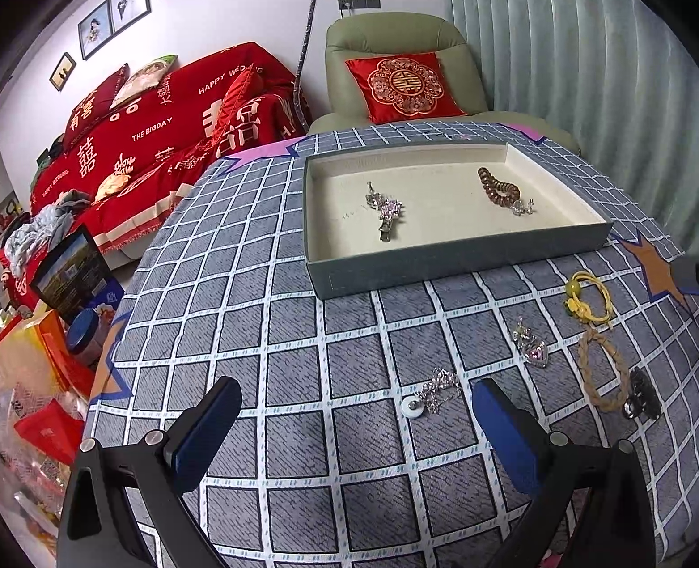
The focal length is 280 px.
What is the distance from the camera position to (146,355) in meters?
0.178

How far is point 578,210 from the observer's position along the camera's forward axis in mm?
220

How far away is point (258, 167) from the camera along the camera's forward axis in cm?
42.4

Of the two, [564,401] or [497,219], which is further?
[497,219]

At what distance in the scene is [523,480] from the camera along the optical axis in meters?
0.053

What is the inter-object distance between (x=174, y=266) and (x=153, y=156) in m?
1.539

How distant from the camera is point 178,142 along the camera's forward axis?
47.19 inches

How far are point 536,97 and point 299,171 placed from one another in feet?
3.952

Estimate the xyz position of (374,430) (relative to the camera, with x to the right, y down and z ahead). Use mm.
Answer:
(13, 76, 128)

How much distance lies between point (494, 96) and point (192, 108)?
1.629 meters

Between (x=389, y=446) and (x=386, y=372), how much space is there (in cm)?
4.3

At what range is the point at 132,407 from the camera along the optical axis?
0.145 m

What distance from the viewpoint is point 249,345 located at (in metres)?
0.176

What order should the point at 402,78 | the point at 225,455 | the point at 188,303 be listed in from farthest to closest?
the point at 402,78 > the point at 188,303 > the point at 225,455

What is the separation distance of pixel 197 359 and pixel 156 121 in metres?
1.729

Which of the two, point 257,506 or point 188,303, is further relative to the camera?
point 188,303

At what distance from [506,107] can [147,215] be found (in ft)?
5.726

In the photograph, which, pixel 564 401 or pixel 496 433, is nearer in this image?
pixel 496 433

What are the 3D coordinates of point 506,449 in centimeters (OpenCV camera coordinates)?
(5.2, 5.4, 6.8)

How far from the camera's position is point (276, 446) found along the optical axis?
0.127m

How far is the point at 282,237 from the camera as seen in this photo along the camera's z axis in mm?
258

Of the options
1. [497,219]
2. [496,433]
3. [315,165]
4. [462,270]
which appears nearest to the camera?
[496,433]

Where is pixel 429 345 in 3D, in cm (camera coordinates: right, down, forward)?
(4.9, 3.7, 16.0)
